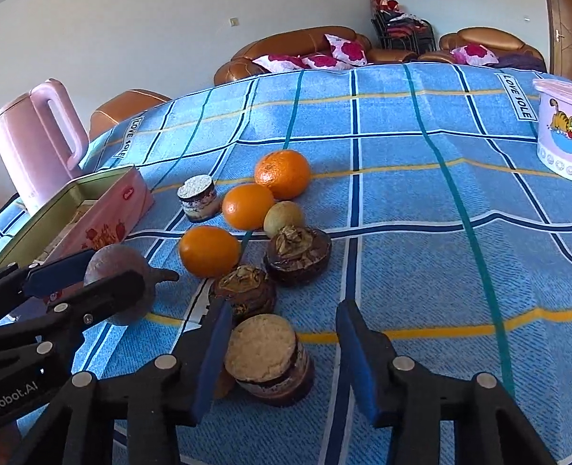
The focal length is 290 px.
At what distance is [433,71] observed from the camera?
316 millimetres

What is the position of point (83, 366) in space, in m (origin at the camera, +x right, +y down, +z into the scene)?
(-0.131, 0.087, 0.140)

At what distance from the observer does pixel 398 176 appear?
0.738 ft

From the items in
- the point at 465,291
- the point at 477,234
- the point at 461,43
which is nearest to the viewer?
the point at 465,291

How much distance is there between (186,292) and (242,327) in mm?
77

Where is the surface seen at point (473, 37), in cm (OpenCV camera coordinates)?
(221.2, -228.0, 229.4)

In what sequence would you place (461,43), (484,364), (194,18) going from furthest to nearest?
(461,43) → (194,18) → (484,364)

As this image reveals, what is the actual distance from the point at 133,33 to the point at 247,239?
2.507 metres

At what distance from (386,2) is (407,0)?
15.67 inches

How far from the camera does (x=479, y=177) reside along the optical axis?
197 mm

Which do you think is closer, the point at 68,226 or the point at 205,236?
the point at 205,236

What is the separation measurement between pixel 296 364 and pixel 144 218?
231mm

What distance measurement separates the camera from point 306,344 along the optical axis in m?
0.136

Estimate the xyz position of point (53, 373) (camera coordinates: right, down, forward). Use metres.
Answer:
(-0.078, 0.048, 0.065)

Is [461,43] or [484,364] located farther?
[461,43]

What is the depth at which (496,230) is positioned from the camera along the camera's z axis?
0.151 m

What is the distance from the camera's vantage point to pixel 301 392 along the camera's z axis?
110 mm

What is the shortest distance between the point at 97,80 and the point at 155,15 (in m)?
0.737

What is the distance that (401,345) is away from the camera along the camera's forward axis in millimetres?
120

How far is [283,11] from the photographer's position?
2454mm

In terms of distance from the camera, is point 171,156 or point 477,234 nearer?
point 477,234

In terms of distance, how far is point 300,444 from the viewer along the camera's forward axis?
97 mm

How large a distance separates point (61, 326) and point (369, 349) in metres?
0.114
